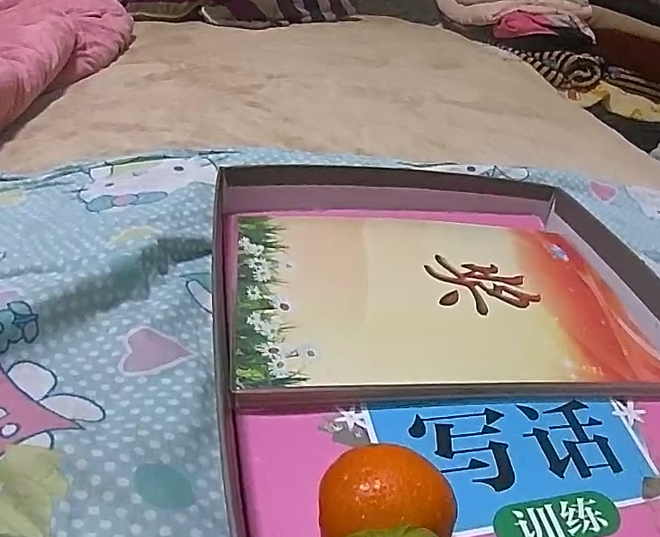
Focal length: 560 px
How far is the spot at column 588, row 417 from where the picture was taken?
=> 20.7cm
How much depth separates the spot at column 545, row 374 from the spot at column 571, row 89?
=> 119.8cm
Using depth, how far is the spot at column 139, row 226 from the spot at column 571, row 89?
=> 143.5cm
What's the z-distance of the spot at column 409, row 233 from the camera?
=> 30.9cm
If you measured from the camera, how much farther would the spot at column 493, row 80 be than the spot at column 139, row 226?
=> 58.6cm
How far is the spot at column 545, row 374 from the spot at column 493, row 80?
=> 79.4cm
